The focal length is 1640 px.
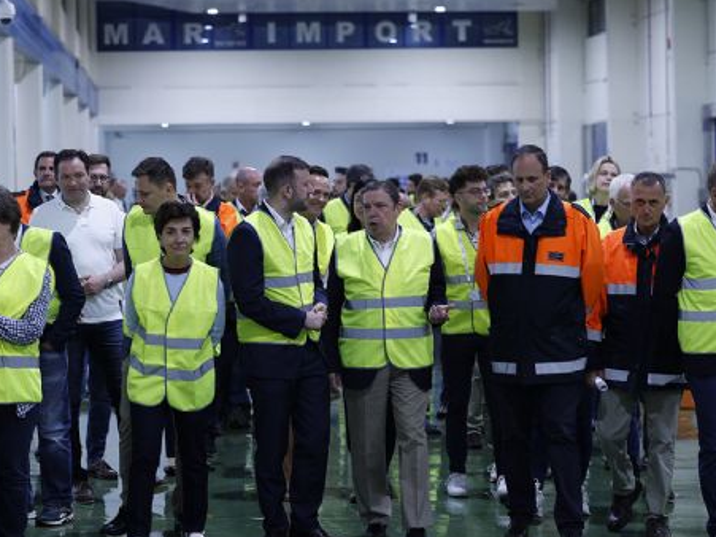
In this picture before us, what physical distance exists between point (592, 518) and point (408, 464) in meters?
1.23

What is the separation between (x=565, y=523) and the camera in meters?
6.96

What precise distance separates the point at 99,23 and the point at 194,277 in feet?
80.6

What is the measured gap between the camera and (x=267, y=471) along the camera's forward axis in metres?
7.14

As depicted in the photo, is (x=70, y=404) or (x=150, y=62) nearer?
(x=70, y=404)

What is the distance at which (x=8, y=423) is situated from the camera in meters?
6.61

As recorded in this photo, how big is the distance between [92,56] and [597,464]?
73.3 ft

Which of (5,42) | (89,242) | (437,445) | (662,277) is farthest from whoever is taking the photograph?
(5,42)

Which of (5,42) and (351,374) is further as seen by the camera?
(5,42)

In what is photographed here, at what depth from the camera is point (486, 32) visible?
1239 inches

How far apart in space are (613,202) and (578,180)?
73.7 ft

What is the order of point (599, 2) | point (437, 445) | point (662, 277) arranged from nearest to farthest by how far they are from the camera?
1. point (662, 277)
2. point (437, 445)
3. point (599, 2)

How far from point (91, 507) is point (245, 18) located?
77.3 feet

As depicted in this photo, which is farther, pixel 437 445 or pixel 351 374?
pixel 437 445

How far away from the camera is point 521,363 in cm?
698

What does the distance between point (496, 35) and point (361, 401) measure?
2485 cm

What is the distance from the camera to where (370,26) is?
31.2m

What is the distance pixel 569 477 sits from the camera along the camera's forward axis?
23.0ft

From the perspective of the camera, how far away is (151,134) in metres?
32.9

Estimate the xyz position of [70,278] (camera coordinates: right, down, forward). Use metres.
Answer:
(-1.26, 0.05, 7.21)

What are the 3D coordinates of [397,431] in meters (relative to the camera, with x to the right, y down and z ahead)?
(0.18, 0.73, 7.30)

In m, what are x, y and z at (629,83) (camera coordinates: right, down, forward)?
(4.50, -3.07, 27.05)

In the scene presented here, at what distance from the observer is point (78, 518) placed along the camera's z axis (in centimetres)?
796
